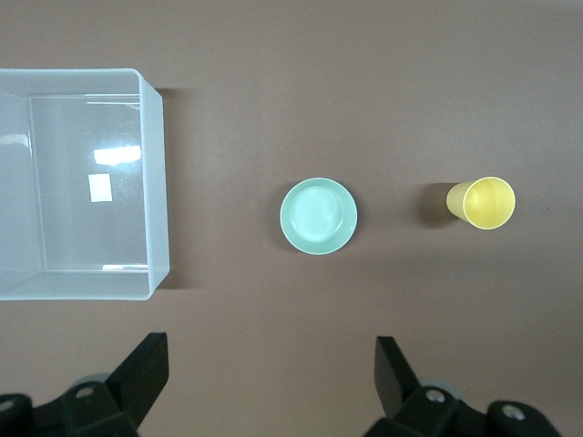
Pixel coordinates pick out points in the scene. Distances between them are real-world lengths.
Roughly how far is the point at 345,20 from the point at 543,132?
0.372m

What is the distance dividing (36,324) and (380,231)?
0.620 m

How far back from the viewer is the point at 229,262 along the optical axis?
603 mm

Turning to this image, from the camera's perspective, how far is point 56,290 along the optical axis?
0.524 meters

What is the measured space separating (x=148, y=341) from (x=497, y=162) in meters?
0.611

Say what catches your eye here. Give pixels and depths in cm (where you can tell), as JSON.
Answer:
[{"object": "cup", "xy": [486, 202], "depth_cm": 54.7}, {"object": "clear plastic bin", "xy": [154, 181]}, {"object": "bowl", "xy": [319, 215], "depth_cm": 59.2}]

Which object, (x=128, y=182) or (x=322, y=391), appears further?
(x=322, y=391)

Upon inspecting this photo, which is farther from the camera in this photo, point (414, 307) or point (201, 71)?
point (414, 307)

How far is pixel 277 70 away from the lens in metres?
0.563

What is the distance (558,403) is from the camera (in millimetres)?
635

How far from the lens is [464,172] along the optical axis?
0.584 metres

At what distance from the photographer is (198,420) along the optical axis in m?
0.640

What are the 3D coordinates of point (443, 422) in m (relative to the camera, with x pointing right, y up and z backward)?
(0.040, -0.053, -0.093)

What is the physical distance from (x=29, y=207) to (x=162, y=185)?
0.227 m

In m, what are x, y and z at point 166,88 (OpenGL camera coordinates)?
(-0.207, 0.216, -0.566)

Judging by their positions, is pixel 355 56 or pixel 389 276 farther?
pixel 389 276

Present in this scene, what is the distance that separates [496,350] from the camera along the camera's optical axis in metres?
0.622

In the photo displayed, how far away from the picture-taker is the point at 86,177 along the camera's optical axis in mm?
582
